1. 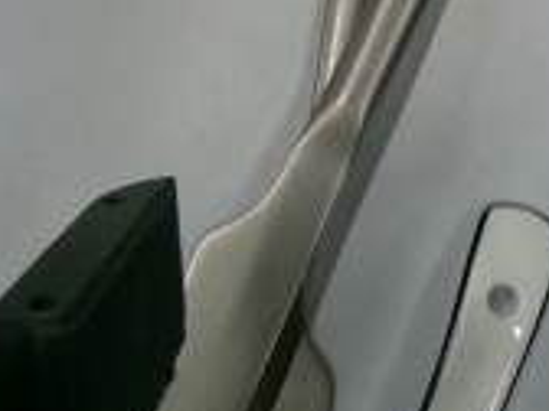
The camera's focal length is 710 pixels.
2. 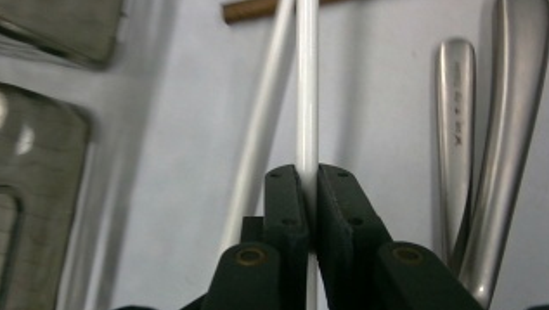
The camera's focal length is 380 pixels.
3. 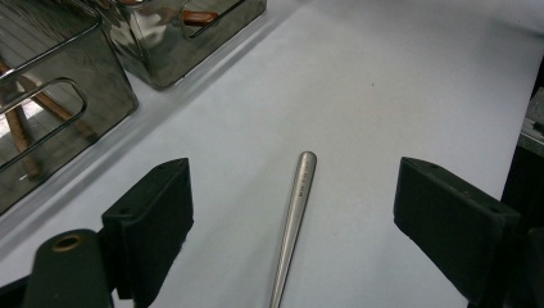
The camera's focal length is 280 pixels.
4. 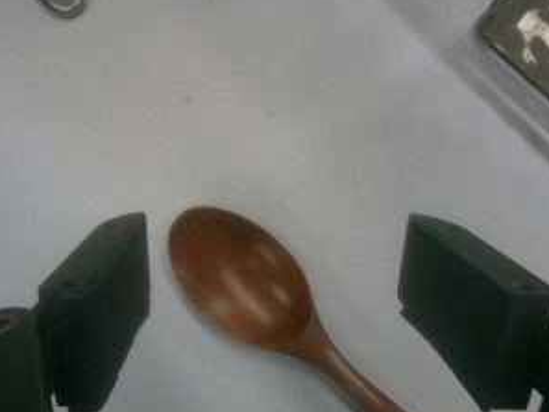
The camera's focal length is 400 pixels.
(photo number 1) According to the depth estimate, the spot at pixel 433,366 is 143 mm from the camera.
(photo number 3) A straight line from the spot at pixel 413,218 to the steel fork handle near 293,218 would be 106 mm long.
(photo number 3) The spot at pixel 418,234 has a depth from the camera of 88 mm.
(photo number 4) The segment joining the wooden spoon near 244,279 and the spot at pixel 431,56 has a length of 143 mm.
